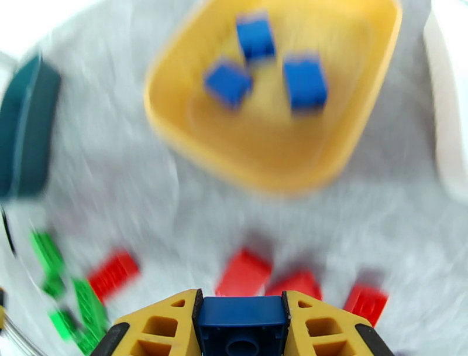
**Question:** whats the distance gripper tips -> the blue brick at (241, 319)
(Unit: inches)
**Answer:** I'd put it at 1 in.

